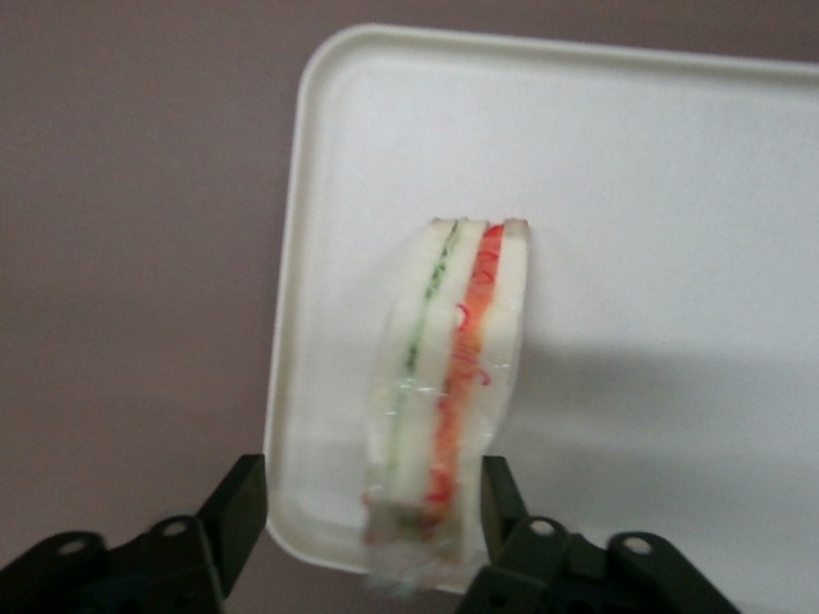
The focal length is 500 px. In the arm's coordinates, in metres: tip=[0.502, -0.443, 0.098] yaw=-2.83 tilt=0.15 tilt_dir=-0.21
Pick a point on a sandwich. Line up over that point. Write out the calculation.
Sandwich: at (449, 383)
Spot straight below the gripper: (376, 472)
Offset right in the picture ≈ 0.024 m
Offset up in the picture ≈ 0.029 m
Picture right, in the arm's axes = (cos(yaw), sin(yaw)) = (cos(-2.83), sin(-2.83)) = (-0.952, -0.307)
Picture up, in the arm's axes = (-sin(yaw), cos(yaw)) = (0.307, -0.952)
Move = offset right * picture right + offset up * picture up = 0.024 * (-0.952, -0.307) + 0.029 * (0.307, -0.952) = (-0.014, -0.035) m
Target = tip + move = (0.502, -0.443) + (-0.014, -0.035) = (0.488, -0.478) m
Distance to move = sqrt((-0.014)^2 + (-0.035)^2) = 0.038 m
Lined up already (within 0.02 m)? 0.038 >= 0.02, so no
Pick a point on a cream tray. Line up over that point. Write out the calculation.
Cream tray: at (666, 229)
Spot straight below the gripper: (376, 472)
Offset right in the picture ≈ 0.119 m
Offset up in the picture ≈ 0.083 m
Picture right, in the arm's axes = (cos(yaw), sin(yaw)) = (cos(-2.83), sin(-2.83)) = (-0.952, -0.307)
Picture up, in the arm's axes = (-sin(yaw), cos(yaw)) = (0.307, -0.952)
Move = offset right * picture right + offset up * picture up = 0.119 * (-0.952, -0.307) + 0.083 * (0.307, -0.952) = (-0.088, -0.116) m
Target = tip + move = (0.502, -0.443) + (-0.088, -0.116) = (0.414, -0.559) m
Distance to move = sqrt((-0.088)^2 + (-0.116)^2) = 0.146 m
Lined up already (within 0.02 m)? 0.146 >= 0.02, so no
